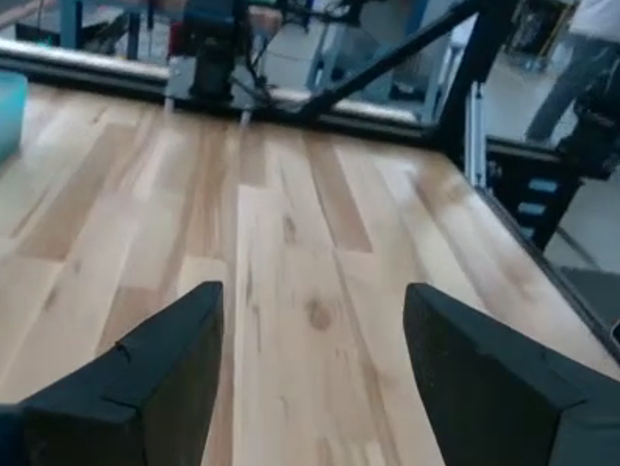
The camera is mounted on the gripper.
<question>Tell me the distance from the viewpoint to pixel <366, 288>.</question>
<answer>43.3 centimeters.</answer>
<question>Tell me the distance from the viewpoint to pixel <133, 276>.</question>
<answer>37.5 centimeters.</answer>
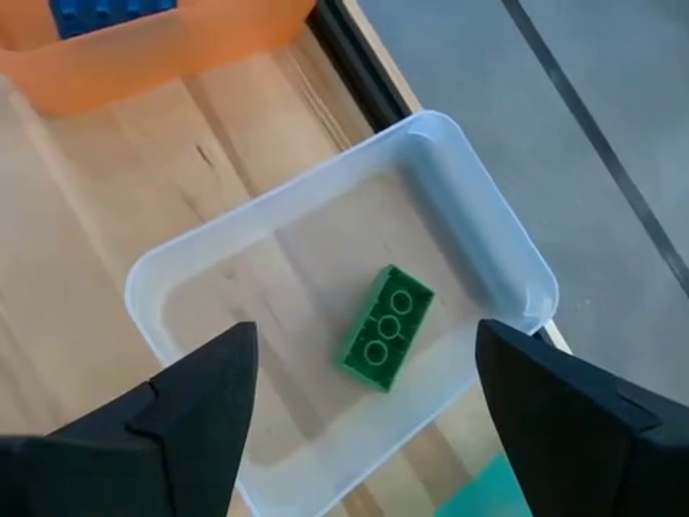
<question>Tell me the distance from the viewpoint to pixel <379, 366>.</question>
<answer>25.3 centimeters.</answer>
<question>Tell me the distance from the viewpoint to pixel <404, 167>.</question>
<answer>30.2 centimeters.</answer>
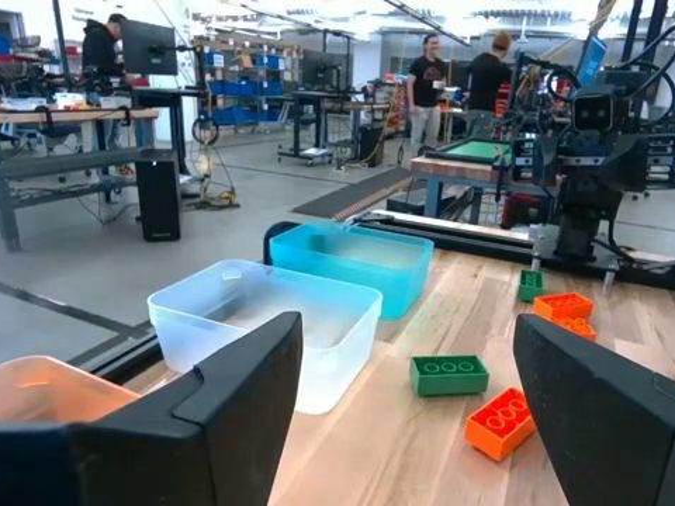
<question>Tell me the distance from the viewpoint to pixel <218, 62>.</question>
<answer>438.9 centimeters.</answer>
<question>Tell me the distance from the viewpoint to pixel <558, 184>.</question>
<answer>61.1 centimeters.</answer>
